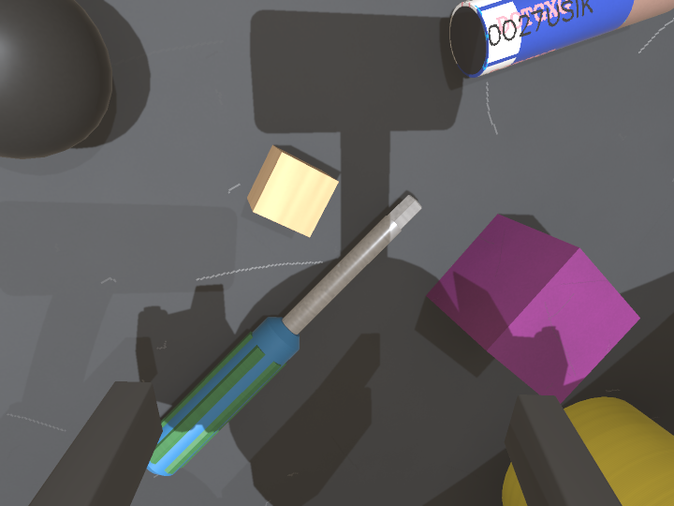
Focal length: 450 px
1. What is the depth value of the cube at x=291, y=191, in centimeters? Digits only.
12.6
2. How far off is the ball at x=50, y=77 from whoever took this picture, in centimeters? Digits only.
8.8
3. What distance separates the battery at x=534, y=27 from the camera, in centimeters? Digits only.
12.7
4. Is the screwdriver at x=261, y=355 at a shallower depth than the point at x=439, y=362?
yes
